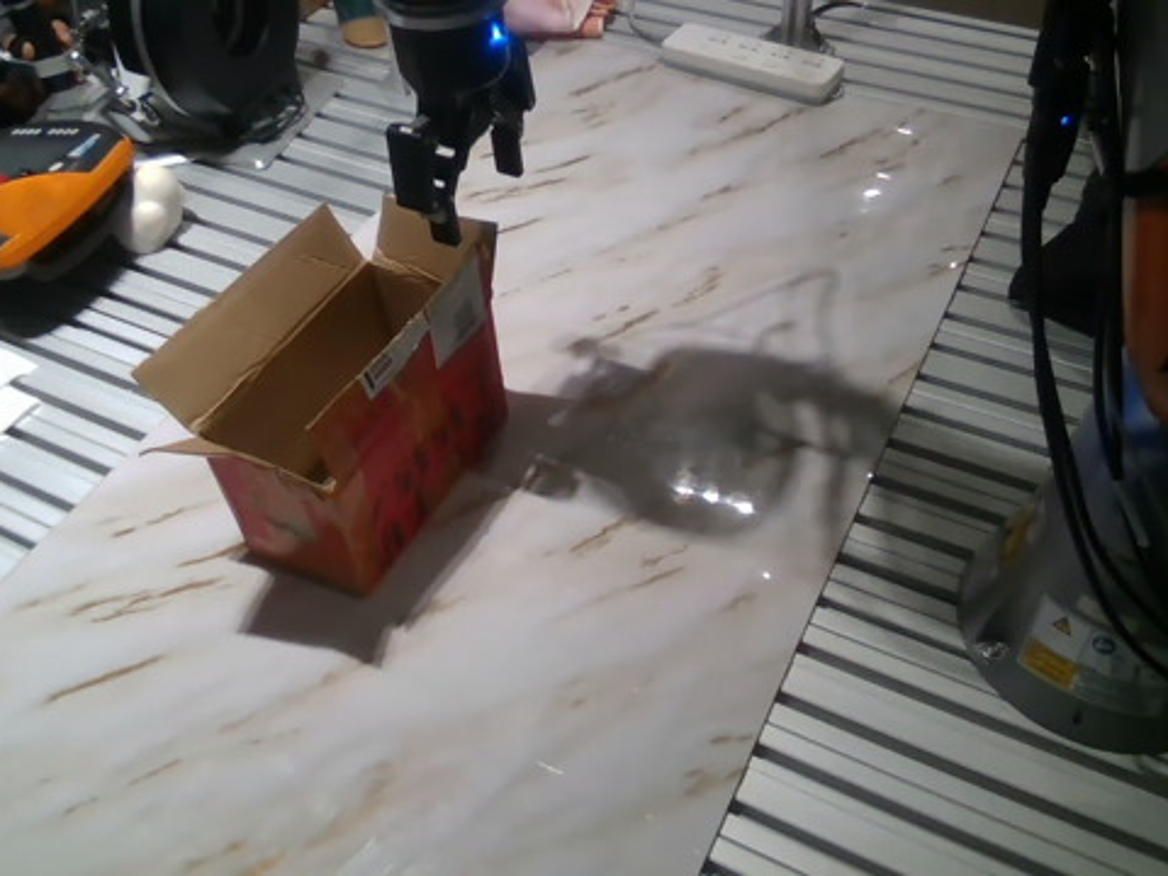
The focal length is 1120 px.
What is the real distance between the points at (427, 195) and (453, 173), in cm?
3.2
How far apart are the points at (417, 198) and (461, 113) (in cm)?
6.4
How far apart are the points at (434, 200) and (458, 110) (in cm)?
6.2
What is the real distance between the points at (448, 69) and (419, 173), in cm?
6.9
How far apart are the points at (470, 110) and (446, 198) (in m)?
0.061
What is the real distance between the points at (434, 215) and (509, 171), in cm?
10.0
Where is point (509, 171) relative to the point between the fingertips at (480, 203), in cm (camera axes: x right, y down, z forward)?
1.9, -2.9, 2.4
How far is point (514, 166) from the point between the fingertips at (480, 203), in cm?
4.3
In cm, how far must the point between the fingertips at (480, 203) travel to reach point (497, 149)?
4.7
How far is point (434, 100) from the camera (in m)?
0.731
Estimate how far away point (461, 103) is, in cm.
75.0
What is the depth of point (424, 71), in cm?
71.7
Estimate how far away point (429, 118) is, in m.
0.735
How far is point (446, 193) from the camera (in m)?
0.766
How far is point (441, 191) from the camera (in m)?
0.765
